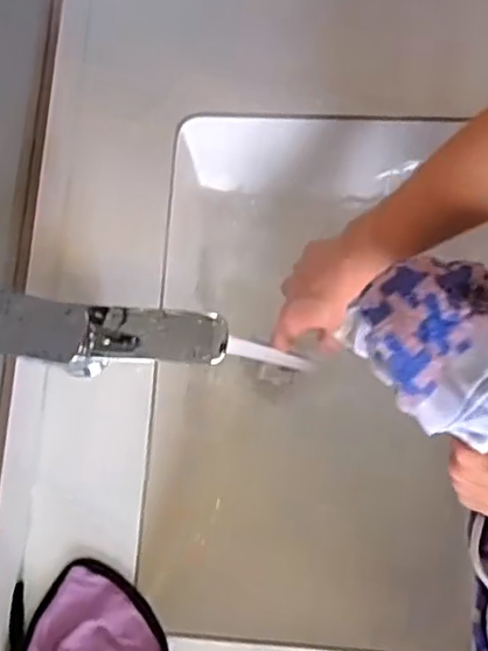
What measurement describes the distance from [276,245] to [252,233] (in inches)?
1.05

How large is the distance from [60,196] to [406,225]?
30.8 centimetres

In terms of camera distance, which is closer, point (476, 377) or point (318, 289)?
point (476, 377)

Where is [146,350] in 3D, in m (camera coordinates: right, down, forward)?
(-0.065, 0.015, 0.495)

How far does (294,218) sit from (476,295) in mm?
289

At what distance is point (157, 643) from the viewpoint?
0.59 metres

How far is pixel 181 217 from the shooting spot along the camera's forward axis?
2.315 feet

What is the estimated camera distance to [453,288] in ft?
1.50

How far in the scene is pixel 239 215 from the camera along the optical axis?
0.72 m

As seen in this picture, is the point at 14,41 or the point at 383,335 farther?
the point at 14,41

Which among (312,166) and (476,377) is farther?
(312,166)

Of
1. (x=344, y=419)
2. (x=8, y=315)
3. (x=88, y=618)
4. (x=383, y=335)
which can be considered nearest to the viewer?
(x=383, y=335)

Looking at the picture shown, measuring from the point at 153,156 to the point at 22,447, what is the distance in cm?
27.9

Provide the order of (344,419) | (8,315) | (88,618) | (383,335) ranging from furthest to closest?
(344,419) → (88,618) → (8,315) → (383,335)

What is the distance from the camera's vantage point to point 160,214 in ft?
2.17

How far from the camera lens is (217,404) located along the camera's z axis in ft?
2.29

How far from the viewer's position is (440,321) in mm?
429

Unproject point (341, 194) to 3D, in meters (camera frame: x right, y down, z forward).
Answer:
(0.098, -0.134, 0.718)

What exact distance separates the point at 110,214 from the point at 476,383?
0.36 meters

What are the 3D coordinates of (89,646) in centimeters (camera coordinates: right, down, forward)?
(-11.9, 24.5, 59.1)

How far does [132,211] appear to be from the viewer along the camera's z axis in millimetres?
657

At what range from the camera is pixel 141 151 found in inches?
26.17

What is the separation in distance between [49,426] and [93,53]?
0.37 metres
